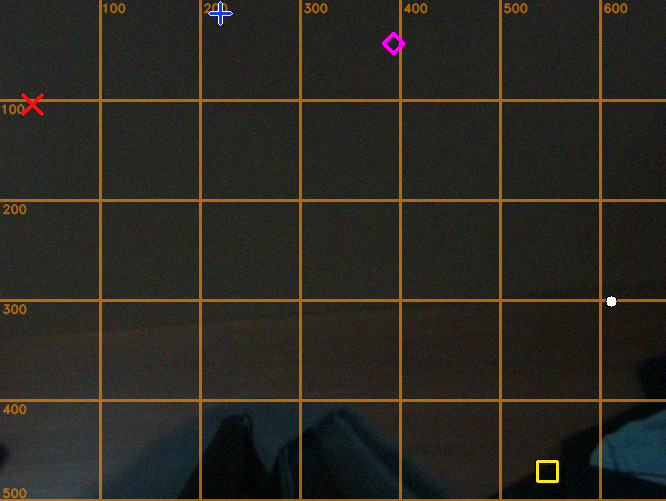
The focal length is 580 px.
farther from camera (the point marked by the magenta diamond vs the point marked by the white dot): the point marked by the white dot
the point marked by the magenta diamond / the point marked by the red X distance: 44 cm
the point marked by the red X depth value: 67 cm
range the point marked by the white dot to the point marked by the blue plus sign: 61 cm
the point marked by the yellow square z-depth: 65 cm
